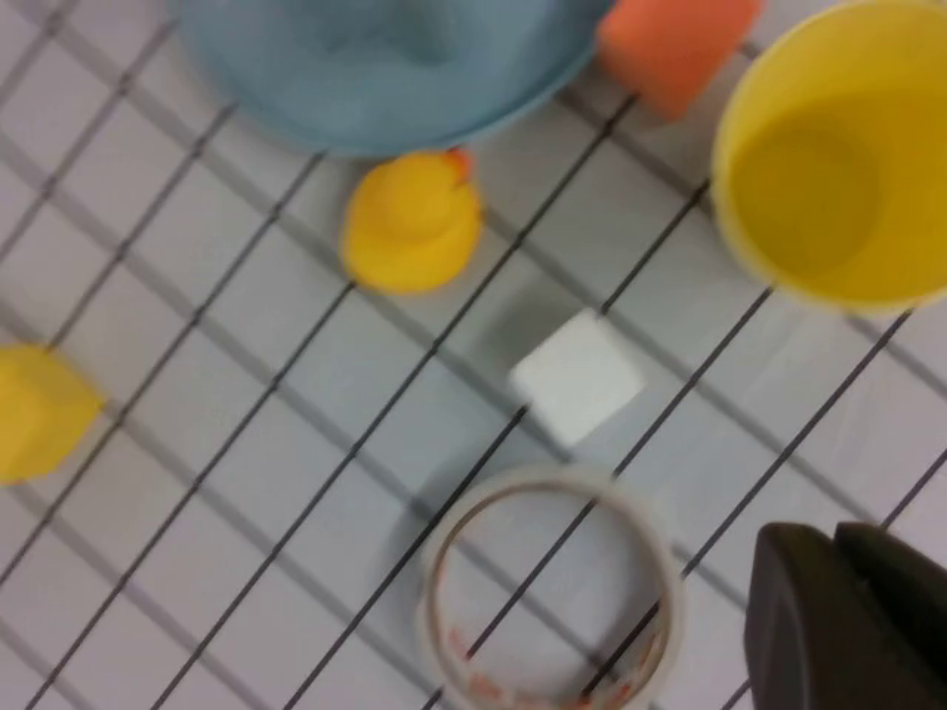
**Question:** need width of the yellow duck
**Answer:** 50 mm.

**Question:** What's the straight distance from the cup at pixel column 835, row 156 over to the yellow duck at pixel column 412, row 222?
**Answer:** 147 mm.

